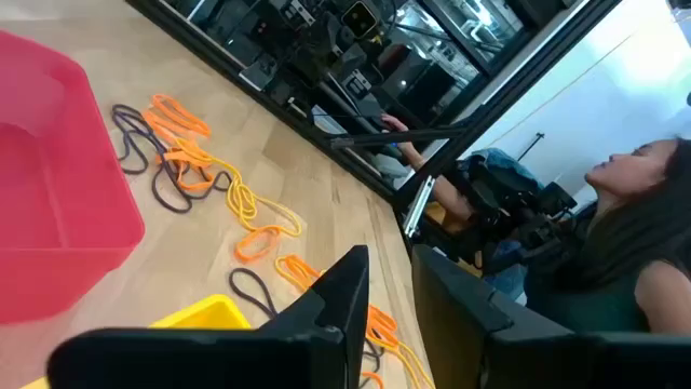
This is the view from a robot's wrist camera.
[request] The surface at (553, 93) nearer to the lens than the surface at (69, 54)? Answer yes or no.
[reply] No
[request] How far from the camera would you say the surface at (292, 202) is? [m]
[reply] Roughly 0.48 meters
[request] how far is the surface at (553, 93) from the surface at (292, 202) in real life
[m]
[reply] Roughly 2.77 meters
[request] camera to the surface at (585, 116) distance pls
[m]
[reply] Roughly 2.59 meters
